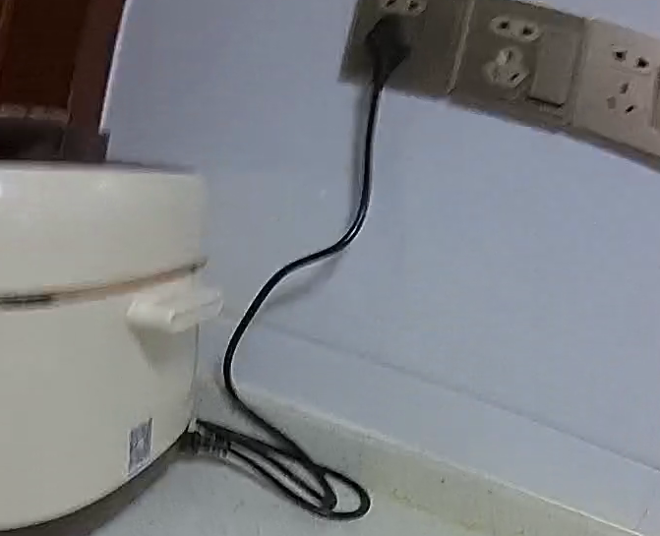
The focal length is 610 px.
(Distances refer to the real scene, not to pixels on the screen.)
the spot at pixel [525, 523]–the spot at pixel [589, 25] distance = 14.8 inches.
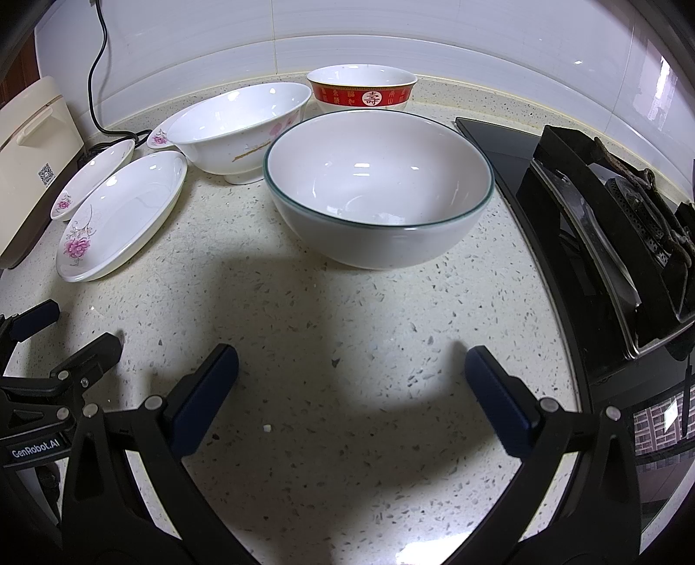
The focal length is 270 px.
the spot at pixel [316, 504]–the spot at pixel [363, 390] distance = 2.3 inches.
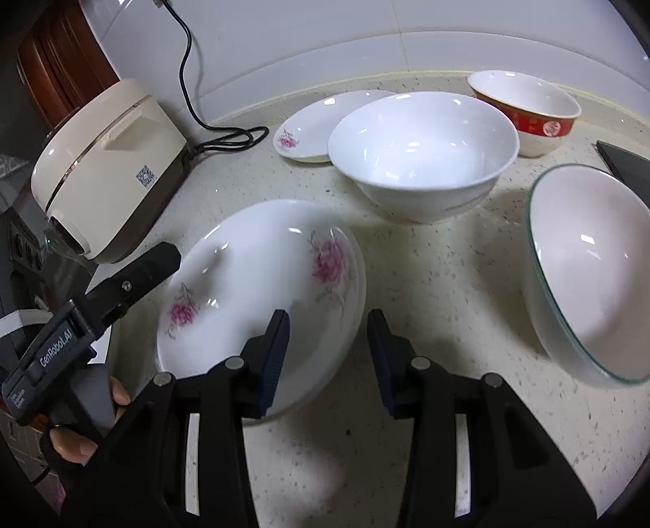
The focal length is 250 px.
the spot at pixel [170, 221]–the spot at pixel [319, 414] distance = 11.8 inches.
